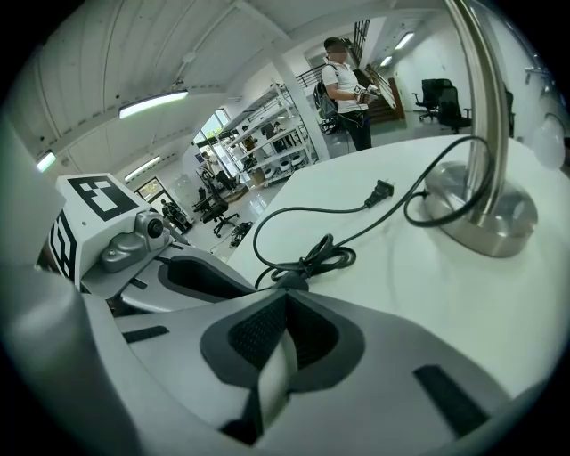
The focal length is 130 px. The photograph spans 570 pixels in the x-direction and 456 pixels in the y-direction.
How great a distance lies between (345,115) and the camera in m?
1.059

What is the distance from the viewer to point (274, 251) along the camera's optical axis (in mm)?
195

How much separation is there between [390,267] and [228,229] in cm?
271.2

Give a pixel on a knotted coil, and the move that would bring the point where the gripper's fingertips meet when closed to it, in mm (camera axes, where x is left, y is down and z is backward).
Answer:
(321, 259), offset (-40, -20, -18)

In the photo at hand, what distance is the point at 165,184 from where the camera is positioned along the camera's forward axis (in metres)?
3.701

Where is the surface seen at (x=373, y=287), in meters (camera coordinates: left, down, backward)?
(-0.073, 0.053, -0.096)

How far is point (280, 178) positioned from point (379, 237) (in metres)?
3.344

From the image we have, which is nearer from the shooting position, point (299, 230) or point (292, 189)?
point (299, 230)

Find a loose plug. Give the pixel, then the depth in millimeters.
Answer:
[382, 190], 163 millimeters

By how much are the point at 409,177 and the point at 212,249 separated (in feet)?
8.365

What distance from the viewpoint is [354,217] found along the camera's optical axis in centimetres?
16.8

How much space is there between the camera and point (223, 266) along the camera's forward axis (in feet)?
0.423

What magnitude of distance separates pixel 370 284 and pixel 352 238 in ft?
0.186

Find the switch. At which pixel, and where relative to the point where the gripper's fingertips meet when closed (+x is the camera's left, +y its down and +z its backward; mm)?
(289, 282), offset (-10, 1, -13)

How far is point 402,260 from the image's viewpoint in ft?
0.321

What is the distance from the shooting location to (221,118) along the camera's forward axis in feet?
12.075

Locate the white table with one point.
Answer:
(419, 295)

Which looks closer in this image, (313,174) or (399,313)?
(399,313)

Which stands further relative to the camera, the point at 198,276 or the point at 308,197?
the point at 308,197

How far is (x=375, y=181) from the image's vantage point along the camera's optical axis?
0.669 ft

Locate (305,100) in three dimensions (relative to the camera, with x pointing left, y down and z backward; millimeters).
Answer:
(-353, -2460, -2075)
